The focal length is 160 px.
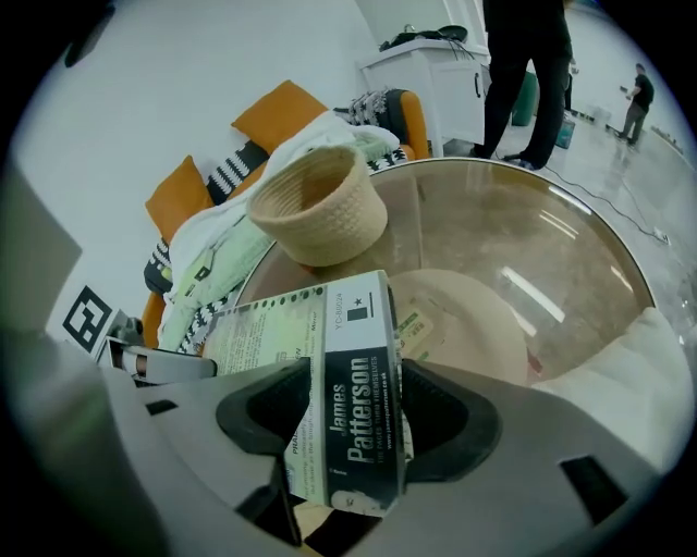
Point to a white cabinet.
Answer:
[437,66]

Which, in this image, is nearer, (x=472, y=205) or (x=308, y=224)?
(x=308, y=224)

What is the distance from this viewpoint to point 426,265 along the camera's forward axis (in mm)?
351

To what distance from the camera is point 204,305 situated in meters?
0.452

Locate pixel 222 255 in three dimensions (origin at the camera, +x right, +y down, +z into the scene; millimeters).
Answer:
(-484, -93, 507)

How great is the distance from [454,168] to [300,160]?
258 mm

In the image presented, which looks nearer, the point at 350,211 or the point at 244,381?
the point at 244,381

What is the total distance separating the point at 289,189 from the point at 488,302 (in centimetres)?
43.2

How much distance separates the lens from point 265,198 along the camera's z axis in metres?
0.223

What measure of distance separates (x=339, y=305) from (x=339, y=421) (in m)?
0.076

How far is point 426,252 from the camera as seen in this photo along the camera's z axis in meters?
0.337

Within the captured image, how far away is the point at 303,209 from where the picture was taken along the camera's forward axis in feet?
0.945

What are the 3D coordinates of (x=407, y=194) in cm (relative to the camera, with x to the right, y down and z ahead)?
(10.2, -16.2, 27.9)

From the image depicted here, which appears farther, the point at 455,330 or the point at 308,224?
the point at 455,330

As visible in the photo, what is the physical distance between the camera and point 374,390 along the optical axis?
3.35 inches

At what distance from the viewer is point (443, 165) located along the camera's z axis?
22.7cm

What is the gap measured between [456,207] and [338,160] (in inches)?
8.70

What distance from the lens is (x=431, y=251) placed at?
0.331 metres
